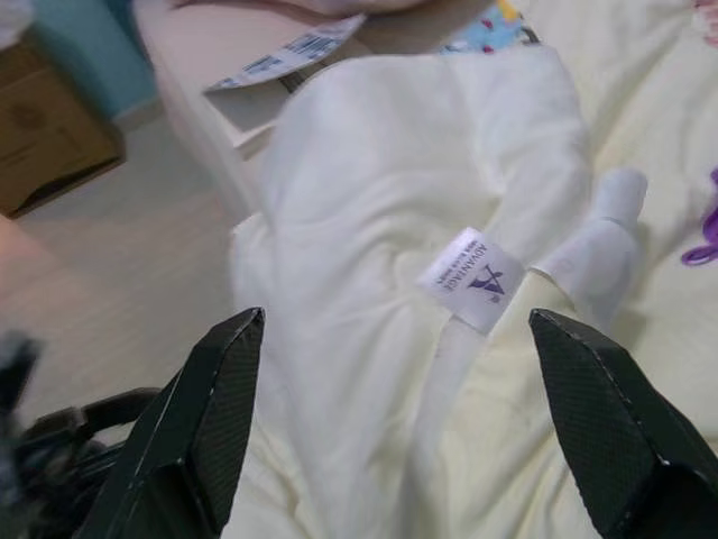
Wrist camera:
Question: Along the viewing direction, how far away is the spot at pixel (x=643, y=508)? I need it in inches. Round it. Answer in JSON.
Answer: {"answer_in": 3}

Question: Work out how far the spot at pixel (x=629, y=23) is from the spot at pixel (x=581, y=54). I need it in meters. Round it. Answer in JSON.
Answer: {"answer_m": 0.07}

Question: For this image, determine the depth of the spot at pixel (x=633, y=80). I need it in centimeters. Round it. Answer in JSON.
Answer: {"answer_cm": 42}

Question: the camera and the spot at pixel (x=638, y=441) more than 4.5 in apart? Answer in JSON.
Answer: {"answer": false}

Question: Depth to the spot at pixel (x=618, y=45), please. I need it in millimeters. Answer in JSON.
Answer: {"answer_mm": 450}

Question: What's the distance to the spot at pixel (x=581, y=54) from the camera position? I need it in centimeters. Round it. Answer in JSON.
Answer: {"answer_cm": 45}

